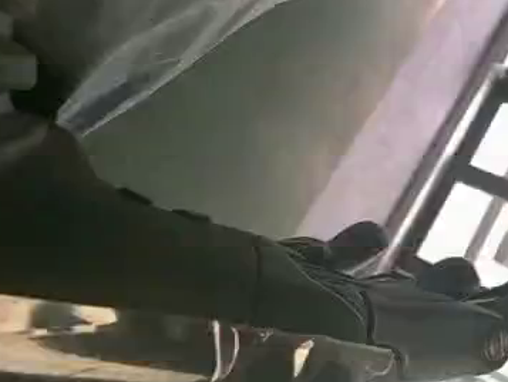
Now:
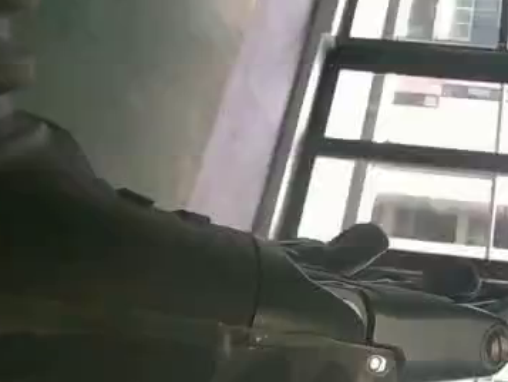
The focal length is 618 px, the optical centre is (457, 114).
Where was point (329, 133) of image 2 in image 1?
[475, 162]
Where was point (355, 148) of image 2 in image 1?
[496, 184]
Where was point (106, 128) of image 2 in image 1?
[228, 147]
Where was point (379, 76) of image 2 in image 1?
out of view
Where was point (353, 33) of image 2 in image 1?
out of view
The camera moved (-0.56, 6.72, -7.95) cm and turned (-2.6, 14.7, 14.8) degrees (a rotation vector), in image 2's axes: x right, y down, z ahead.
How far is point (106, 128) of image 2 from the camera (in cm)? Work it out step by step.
Same point in image 1: (228, 147)
Lens distortion: small
With the camera's turn undone = (228, 147) rotated by (2.6, -14.7, -14.8) degrees = (43, 209)
Parallax in y = 209 - 128 = 81 px
Pixels from centre = 209 - 114 = 95 px
Depth = (focal length * move down - pixels from centre * move ahead) / parallax = (618 * 6.72 - 95 * (-7.95)) / 81 = (4152.96 - (-755.25)) / 81 = 4908.21 / 81 = 60.6 cm
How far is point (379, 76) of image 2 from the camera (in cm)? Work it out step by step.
Same point in image 1: out of view, so can't triangulate
Estimated depth ~ 320.4 cm
